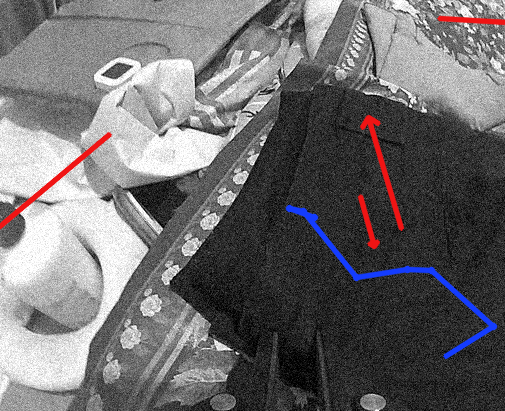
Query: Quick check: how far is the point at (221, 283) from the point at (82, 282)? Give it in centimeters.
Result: 15.2 cm
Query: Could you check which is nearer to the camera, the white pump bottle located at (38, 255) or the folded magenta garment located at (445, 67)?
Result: the white pump bottle
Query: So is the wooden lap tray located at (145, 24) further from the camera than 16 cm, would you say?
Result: yes
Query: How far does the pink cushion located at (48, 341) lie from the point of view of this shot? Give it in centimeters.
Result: 22.7 cm
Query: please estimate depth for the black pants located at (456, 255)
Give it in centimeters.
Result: 13.7 cm
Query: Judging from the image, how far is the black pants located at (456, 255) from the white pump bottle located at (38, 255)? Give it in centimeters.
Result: 24.8 cm
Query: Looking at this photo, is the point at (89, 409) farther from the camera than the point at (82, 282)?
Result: no
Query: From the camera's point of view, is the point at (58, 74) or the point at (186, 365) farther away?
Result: the point at (58, 74)
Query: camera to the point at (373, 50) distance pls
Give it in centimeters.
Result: 33.4 cm
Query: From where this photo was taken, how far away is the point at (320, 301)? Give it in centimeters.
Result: 12.4 cm
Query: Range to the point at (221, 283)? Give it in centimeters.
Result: 13.8 cm
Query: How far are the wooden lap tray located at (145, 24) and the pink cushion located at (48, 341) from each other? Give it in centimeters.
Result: 38.4 cm
